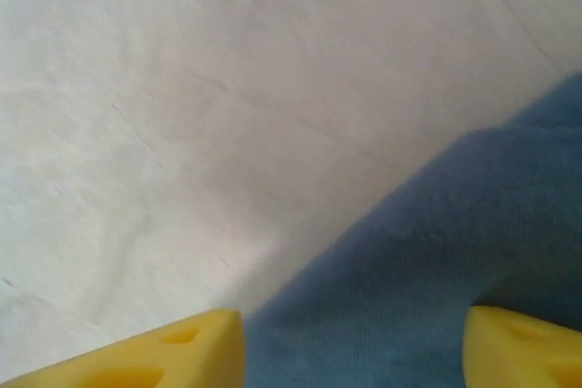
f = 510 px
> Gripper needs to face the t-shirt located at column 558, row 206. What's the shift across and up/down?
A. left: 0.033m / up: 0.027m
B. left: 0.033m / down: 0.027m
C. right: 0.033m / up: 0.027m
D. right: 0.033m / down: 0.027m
C. right: 0.033m / up: 0.027m
